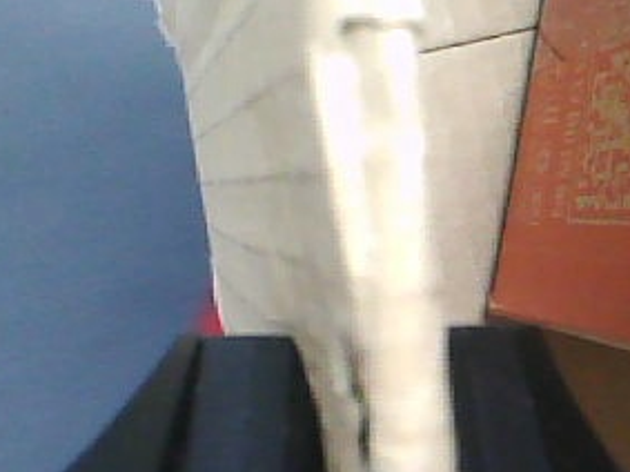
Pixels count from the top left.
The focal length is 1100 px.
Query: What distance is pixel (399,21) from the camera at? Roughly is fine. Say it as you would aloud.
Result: seventy-four millimetres
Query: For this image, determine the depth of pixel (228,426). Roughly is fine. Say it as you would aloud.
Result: ninety-two millimetres
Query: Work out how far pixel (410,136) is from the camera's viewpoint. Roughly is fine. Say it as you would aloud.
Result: seventy-six millimetres
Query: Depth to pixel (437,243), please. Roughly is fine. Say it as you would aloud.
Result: two hundred fifty-six millimetres
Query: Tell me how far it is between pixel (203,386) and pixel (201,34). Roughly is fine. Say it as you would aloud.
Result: fifty-one millimetres
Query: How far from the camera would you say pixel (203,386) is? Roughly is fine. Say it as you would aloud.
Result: ninety-eight millimetres
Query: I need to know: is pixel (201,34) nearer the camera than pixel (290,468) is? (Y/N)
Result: N
